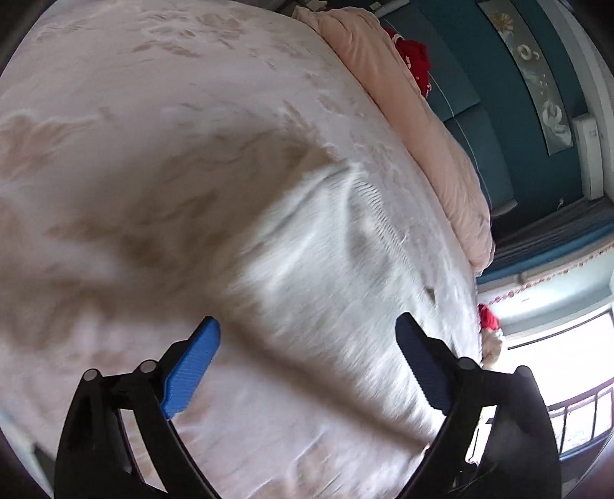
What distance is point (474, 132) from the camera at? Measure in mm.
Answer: 1272 millimetres
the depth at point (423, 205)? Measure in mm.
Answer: 693 millimetres
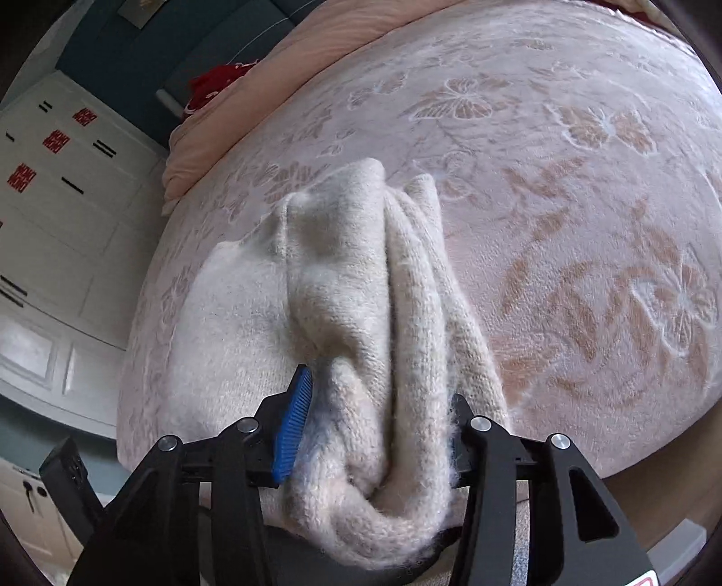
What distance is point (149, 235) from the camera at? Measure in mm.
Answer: 1347 millimetres
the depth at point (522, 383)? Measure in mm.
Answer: 127 millimetres
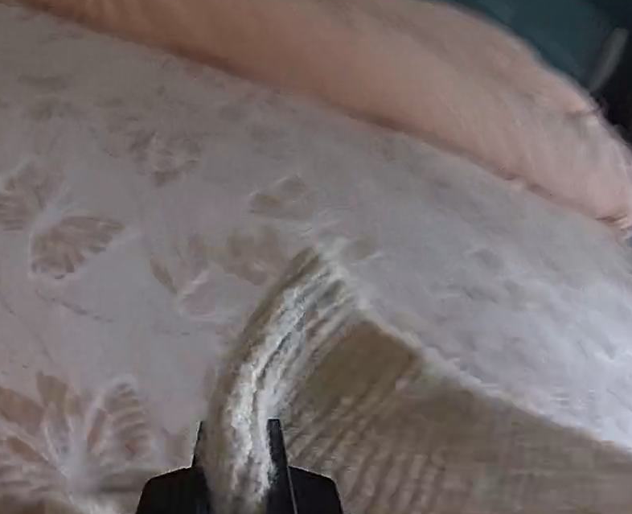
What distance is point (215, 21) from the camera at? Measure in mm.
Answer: 701 millimetres
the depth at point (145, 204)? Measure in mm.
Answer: 415 millimetres
